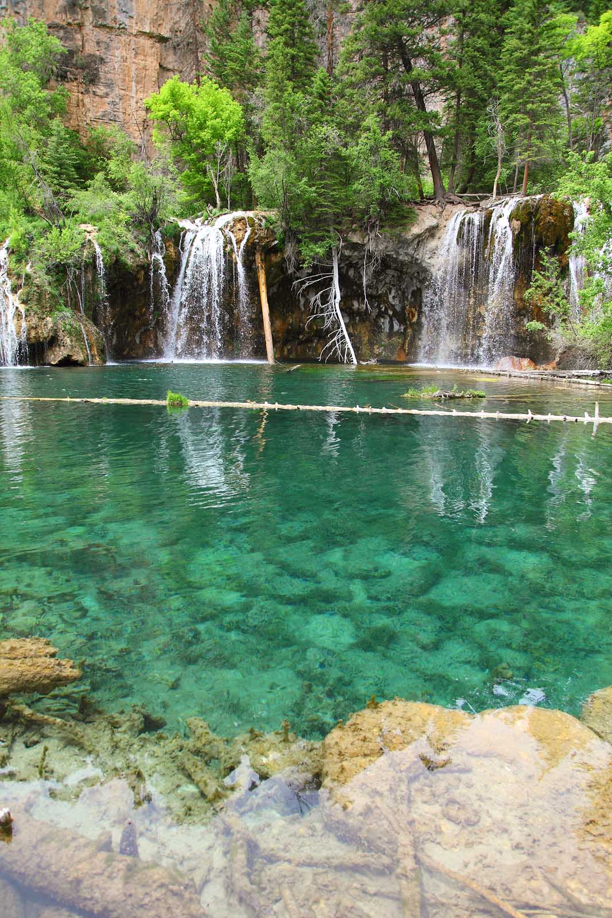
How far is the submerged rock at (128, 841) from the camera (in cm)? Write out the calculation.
Edge pixels: (130, 819), (129, 856)
Actual size ≈ 14.8 cm
Apparent size = sqrt((130 - 129)^2 + (856 - 819)^2) = 37 px
Focal length ≈ 530 px
Depth = focal length * actual size / apparent size = 530 * 14.8 / 37 = 212.0 cm
